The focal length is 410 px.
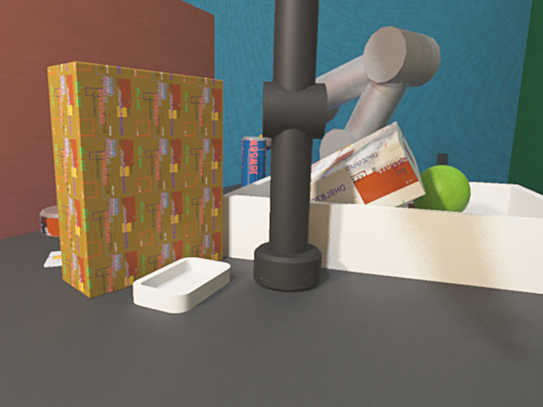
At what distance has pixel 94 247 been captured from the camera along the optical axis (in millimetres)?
370

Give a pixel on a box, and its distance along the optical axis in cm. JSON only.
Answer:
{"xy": [369, 172], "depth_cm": 46.2}

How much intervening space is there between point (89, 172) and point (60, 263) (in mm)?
163

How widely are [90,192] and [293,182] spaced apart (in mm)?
184

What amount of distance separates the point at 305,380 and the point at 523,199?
502mm

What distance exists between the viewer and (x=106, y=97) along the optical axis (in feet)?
1.175

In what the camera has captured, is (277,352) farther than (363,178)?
No

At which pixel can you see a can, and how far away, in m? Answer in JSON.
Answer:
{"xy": [253, 159], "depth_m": 0.868}

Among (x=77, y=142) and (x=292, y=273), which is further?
(x=292, y=273)

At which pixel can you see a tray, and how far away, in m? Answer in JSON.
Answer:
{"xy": [180, 281], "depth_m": 0.412}

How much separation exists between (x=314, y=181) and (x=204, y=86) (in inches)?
6.49

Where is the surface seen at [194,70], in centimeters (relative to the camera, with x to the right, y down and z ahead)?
(-21.2, -36.6, 112.8)

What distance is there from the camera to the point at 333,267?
0.470 m

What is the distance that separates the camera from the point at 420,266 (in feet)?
1.454

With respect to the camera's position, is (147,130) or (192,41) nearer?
(147,130)

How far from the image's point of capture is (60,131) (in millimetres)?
374

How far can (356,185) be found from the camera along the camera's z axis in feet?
1.541

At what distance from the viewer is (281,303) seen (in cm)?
37.6

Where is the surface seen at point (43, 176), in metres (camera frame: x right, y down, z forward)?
(-0.420, -0.049, 0.754)

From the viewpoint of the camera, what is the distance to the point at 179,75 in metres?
0.409
